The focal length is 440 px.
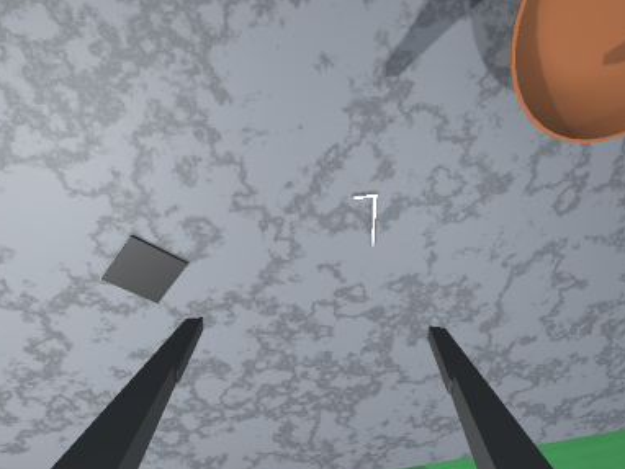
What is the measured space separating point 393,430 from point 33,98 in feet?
1.612

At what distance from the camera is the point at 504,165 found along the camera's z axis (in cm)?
35.6

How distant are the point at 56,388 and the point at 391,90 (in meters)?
0.392

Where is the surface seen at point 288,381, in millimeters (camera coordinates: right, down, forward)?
(-24, 152, 453)

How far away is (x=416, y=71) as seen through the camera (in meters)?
0.304

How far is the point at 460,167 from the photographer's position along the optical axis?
350 millimetres

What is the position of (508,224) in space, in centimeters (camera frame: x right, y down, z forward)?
(17.5, -0.9, 38.9)

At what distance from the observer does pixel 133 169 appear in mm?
310

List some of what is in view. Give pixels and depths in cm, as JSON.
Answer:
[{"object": "tile", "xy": [144, 270], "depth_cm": 35.2}, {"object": "hex key", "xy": [373, 211], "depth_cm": 35.6}, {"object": "bowl", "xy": [622, 22], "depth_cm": 30.3}]

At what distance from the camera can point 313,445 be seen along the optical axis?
1.702ft

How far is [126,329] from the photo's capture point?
15.14 inches

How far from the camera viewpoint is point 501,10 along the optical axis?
0.955ft

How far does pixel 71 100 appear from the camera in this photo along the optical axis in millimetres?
281

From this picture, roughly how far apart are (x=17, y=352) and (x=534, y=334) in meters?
0.503
